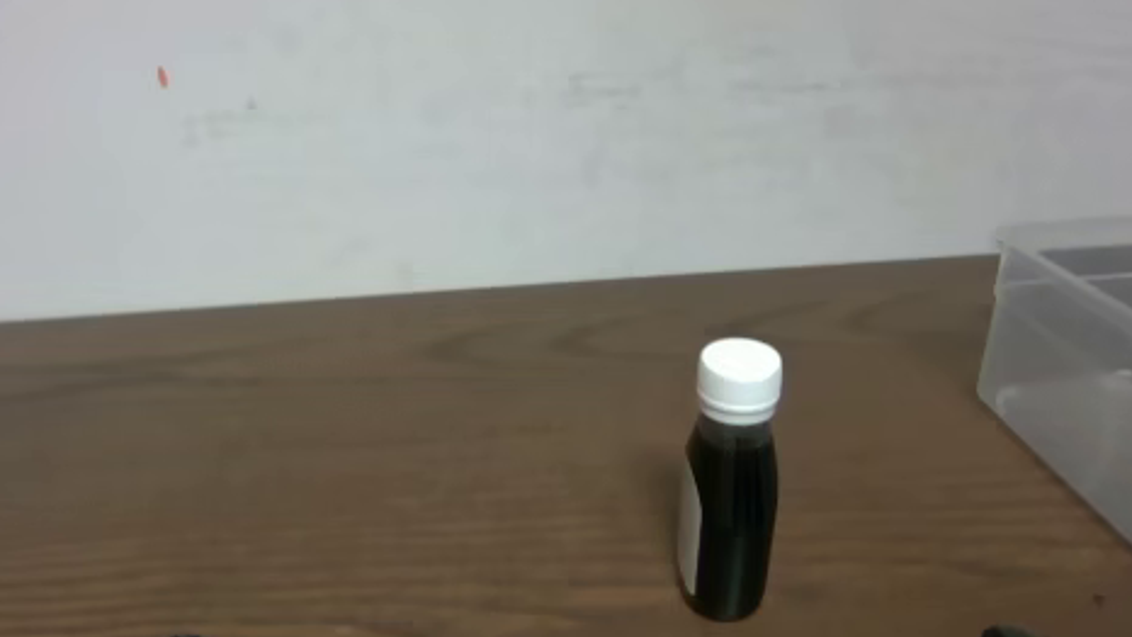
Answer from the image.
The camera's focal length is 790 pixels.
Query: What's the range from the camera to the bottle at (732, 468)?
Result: Around 28.9 cm.
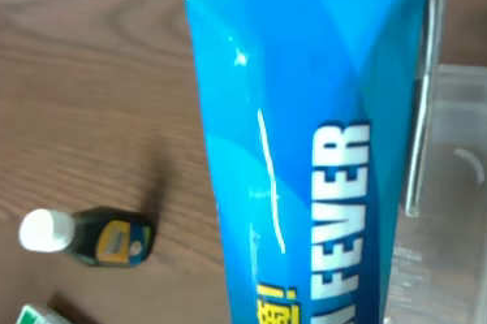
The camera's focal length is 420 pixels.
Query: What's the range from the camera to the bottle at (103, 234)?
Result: Around 34.4 cm.
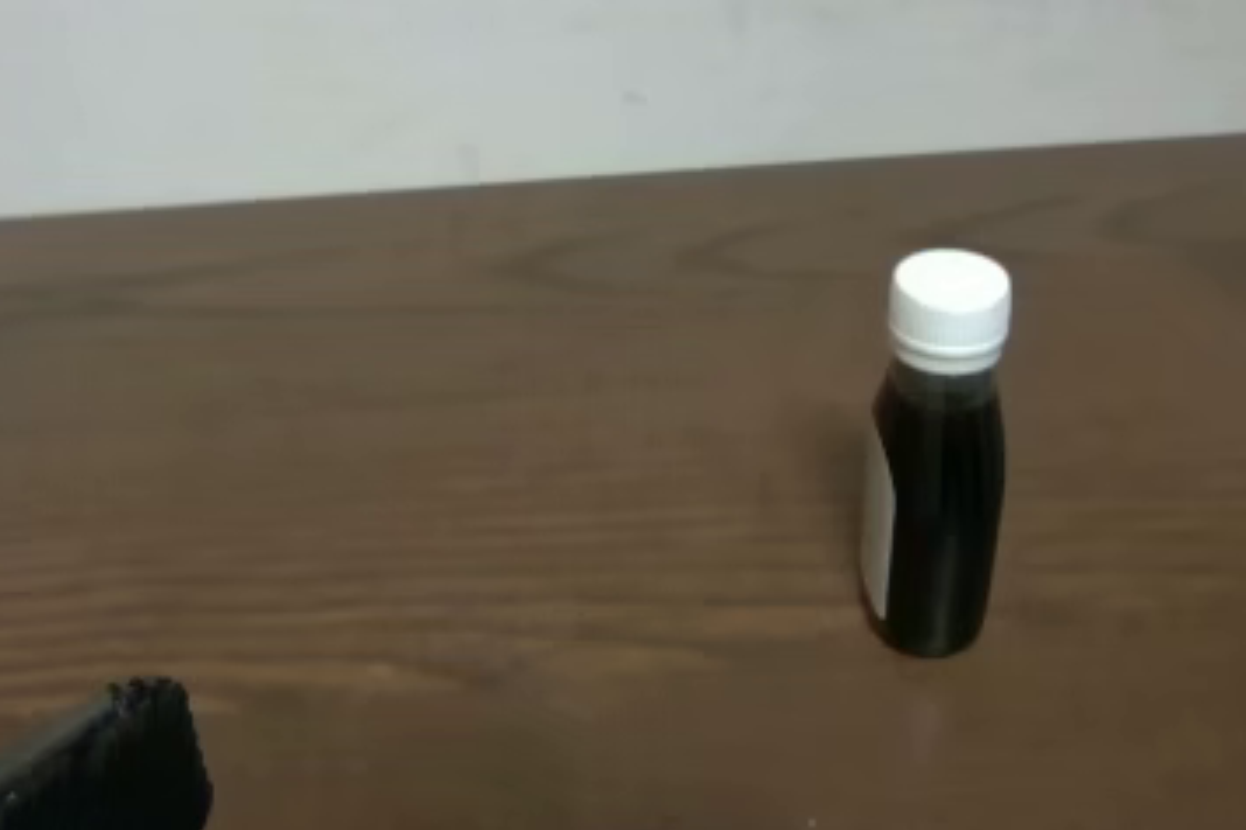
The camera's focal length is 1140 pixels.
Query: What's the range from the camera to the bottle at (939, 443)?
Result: Around 29.0 cm.
